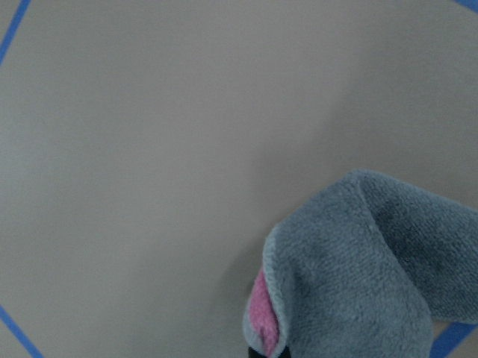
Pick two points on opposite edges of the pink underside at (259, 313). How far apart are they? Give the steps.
True span ≈ 1.1 cm
Edge pixels: (249, 317), (272, 310)
Span in the image = √((272 − 249)² + (317 − 310)²) = 24 px
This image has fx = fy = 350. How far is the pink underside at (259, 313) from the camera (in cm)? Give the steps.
Distance = focal length × true span ÷ span in the image = 350 × 1.1 ÷ 24 = 16.0 cm
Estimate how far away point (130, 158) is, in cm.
25.5
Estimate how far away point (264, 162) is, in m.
0.221
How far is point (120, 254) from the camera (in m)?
0.260
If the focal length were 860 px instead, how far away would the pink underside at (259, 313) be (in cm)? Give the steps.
Distance = focal length × true span ÷ span in the image = 860 × 1.1 ÷ 24 = 39.4 cm
